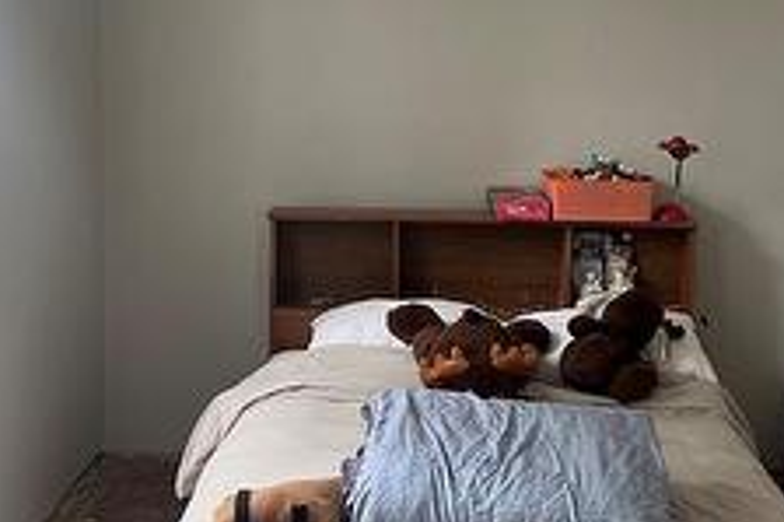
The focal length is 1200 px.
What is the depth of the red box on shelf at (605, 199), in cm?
389.6
